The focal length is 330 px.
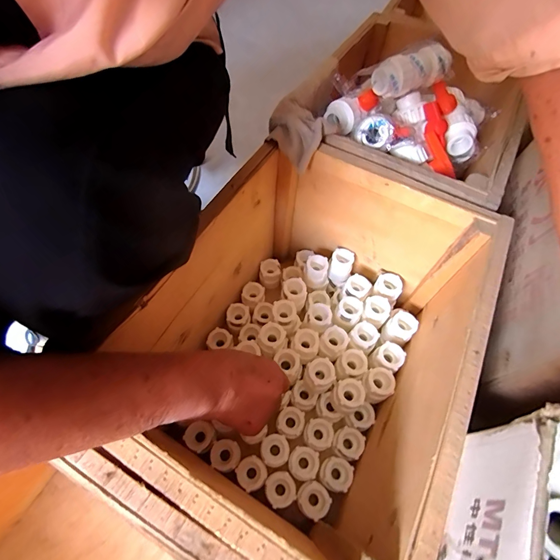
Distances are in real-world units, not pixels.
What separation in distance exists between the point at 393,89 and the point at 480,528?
48.6cm

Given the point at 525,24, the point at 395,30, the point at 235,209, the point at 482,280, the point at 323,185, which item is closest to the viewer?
the point at 525,24

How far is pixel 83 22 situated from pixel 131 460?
0.874 feet

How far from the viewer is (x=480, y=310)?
328 mm

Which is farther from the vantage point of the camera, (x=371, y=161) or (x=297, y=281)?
(x=297, y=281)

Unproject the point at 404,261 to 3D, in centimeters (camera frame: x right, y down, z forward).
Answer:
(19.2, -3.0, 51.7)

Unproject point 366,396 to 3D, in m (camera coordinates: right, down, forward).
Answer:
(0.114, 0.153, 0.444)

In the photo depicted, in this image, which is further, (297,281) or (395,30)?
(395,30)

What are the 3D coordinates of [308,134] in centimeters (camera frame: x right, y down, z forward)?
(3.6, -18.8, 42.6)

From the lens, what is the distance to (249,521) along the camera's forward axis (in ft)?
0.76

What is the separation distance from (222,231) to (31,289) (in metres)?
0.25

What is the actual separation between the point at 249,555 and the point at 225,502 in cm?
3.5

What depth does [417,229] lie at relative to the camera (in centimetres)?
45.5

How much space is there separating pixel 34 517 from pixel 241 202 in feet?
1.58

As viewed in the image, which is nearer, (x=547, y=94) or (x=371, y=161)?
(x=547, y=94)

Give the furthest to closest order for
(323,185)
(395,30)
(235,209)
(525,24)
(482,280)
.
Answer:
(395,30)
(323,185)
(235,209)
(482,280)
(525,24)

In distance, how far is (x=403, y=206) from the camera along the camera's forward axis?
43.3cm

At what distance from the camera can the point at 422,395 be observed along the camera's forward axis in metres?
0.35

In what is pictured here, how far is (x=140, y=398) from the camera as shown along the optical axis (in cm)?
23.7

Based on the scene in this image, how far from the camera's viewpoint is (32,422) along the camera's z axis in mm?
184

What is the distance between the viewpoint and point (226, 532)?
226 mm

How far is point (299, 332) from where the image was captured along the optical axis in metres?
0.48

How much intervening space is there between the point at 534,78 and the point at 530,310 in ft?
0.65
